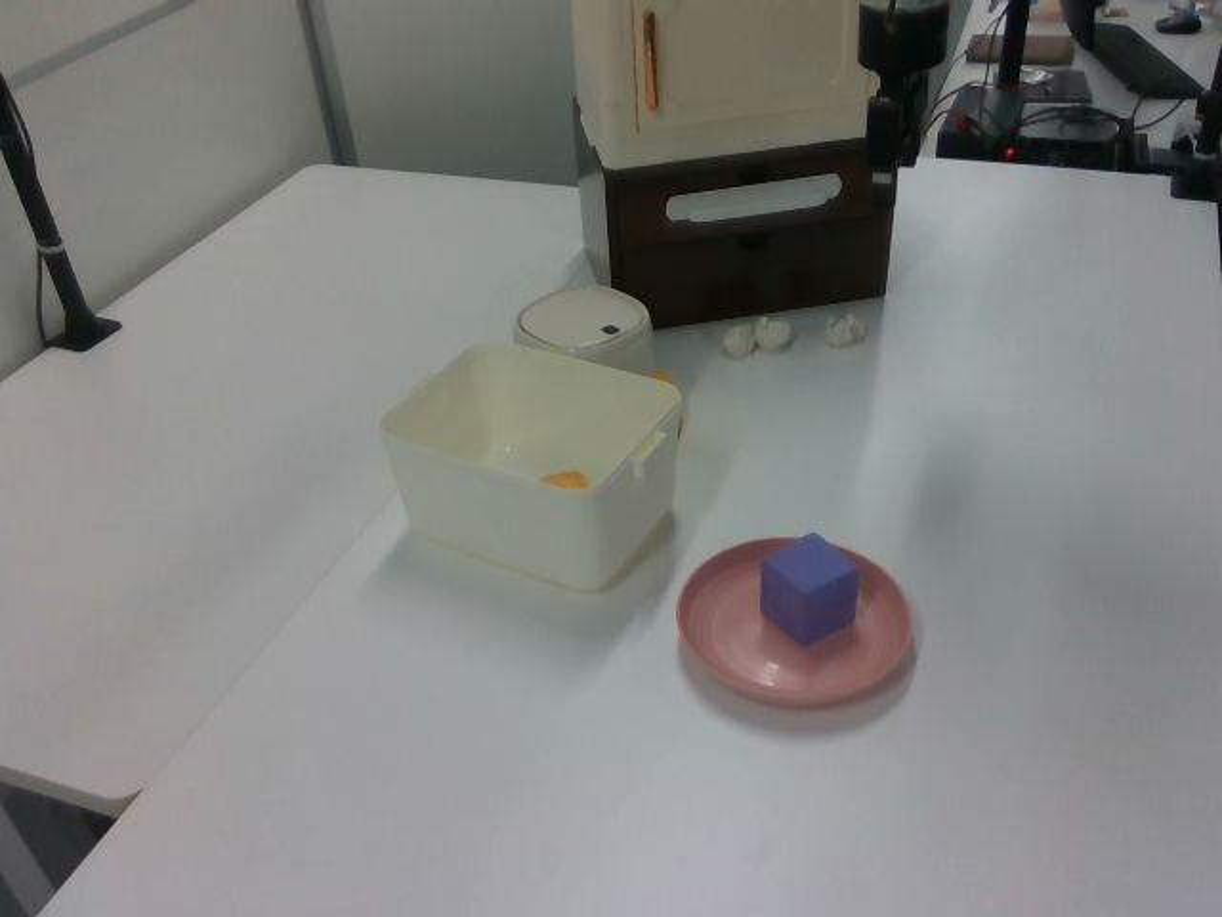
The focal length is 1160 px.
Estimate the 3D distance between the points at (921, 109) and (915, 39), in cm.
10.3
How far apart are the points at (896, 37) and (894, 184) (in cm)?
12.5
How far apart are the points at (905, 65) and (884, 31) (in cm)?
3.4
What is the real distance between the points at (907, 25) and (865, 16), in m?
0.041
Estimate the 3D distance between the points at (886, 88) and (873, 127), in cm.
3.9
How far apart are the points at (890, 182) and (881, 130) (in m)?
0.057
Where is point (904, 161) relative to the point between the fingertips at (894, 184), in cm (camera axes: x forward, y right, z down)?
2.9, 1.6, -2.9
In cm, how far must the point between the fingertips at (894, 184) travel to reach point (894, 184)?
5.4
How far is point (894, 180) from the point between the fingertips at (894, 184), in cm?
5.6
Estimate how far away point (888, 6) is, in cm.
95.4
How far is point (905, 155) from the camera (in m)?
1.112
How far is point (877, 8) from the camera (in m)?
0.976
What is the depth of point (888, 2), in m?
0.952
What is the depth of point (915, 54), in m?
0.978
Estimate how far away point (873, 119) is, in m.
0.987
